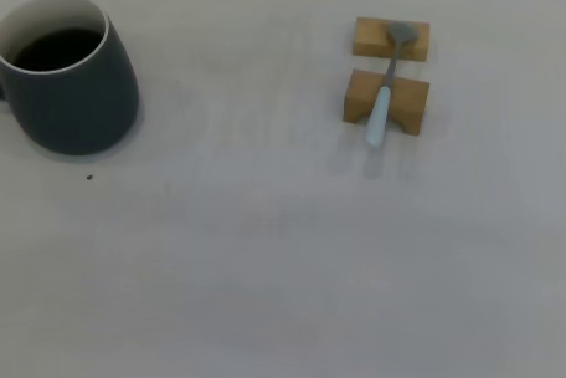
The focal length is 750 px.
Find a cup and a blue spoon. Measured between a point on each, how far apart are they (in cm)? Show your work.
Cup: pixel (63, 80), depth ≈ 50.4 cm
Blue spoon: pixel (385, 87), depth ≈ 55.8 cm
Difference in the image plane ≈ 22.0 cm
Depth difference = 55.8 − 50.4 = 5.4 cm
Total distance = √(difference in the image plane² + depth difference²) = √(22.0² + 5.4²) = 22.7 cm
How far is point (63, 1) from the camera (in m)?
0.543
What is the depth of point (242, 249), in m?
0.533
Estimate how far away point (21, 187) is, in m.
0.553
